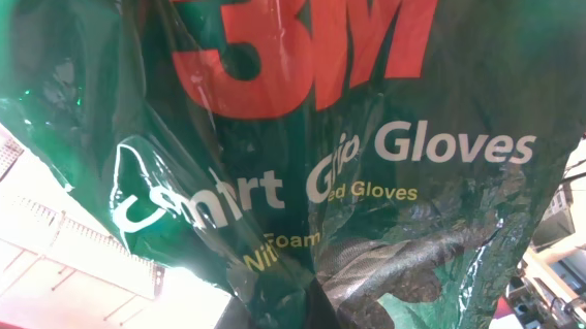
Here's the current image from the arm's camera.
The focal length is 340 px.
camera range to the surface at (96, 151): 7.5 centimeters
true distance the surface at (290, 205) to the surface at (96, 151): 4.7 centimeters
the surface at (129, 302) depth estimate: 199.0 centimeters
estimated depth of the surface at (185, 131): 7.3 centimeters
